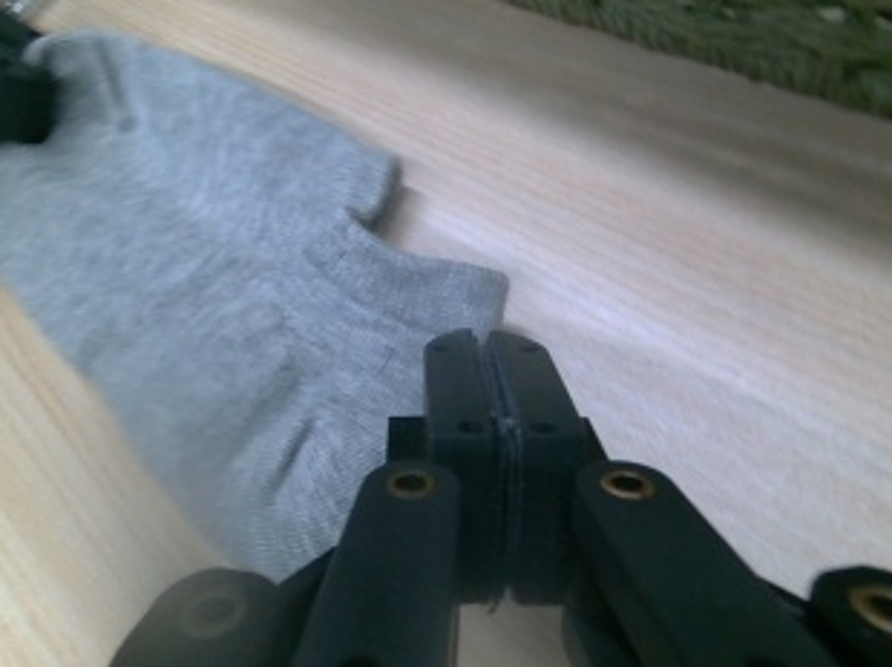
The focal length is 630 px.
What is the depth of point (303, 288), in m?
0.117
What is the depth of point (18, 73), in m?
0.154
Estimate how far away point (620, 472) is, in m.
0.071
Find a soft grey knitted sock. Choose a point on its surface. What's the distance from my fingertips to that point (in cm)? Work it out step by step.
Where the fingertips would meet: at (473, 379), depth ~ 11.2 cm
Soft grey knitted sock: at (182, 248), depth ~ 13.7 cm
Forward = object depth - fingertip depth = 13.7 - 11.2 = 2.5 cm
Right of the fingertips ~ -6.2 cm
Down from the fingertips ~ -2.7 cm
Distance = sqrt(forward**2 + right**2 + down**2) = sqrt(2.5**2 + (-6.2)**2 + (-2.7)**2) = 7.2 cm
